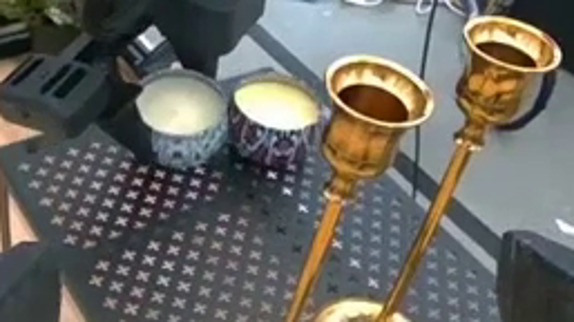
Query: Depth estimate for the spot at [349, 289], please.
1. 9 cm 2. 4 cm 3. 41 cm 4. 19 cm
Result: 3.
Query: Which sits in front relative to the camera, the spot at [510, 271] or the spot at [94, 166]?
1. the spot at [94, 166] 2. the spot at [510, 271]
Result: 2.
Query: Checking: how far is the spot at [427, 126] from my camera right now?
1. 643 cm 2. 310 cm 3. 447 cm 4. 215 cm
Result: 4.
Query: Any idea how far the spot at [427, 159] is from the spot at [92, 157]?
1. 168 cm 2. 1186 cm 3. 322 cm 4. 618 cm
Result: 1.
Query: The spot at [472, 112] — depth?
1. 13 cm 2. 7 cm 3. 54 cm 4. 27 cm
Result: 4.
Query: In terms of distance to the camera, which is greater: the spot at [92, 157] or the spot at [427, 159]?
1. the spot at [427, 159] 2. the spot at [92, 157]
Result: 1.
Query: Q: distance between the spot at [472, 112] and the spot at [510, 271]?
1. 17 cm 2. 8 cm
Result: 1.
